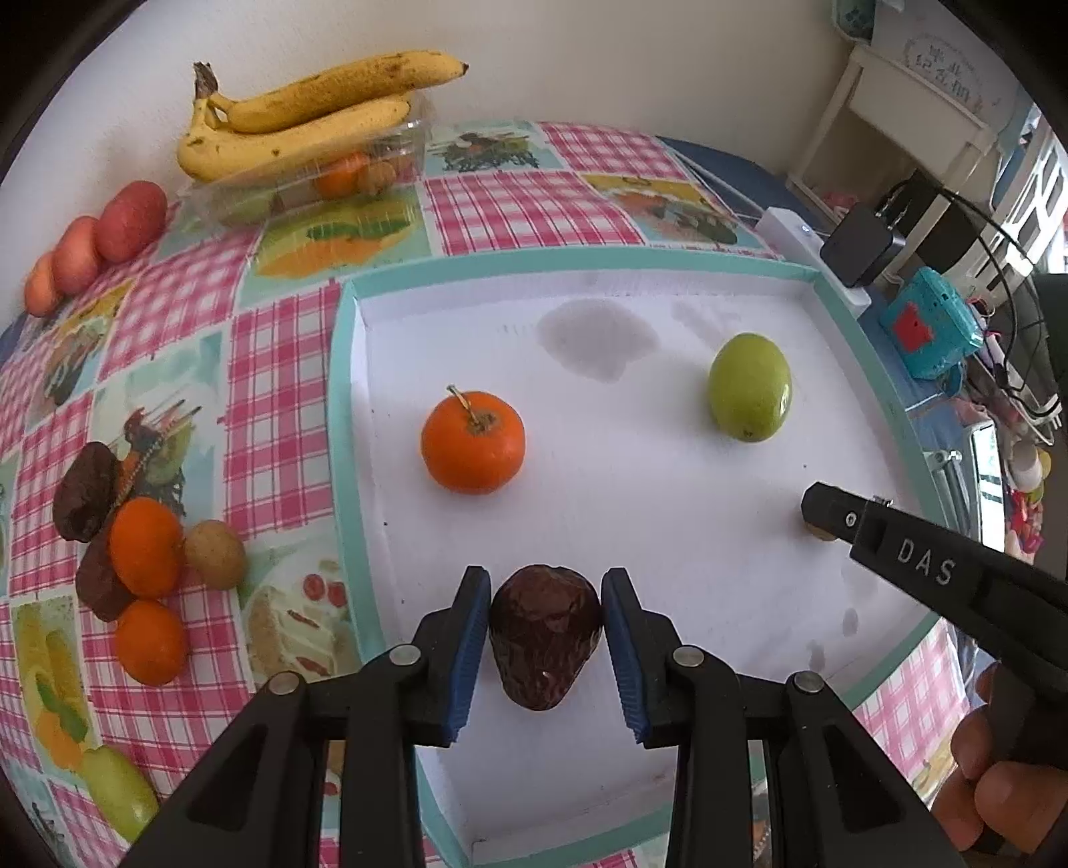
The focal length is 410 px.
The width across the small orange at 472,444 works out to 3.4 centimetres.
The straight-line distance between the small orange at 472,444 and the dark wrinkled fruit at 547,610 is 5.4 centimetres.
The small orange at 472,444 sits 12.5 centimetres from the camera.
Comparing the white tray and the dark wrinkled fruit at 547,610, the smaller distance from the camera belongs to the dark wrinkled fruit.
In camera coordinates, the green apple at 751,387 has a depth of 14.8 centimetres.
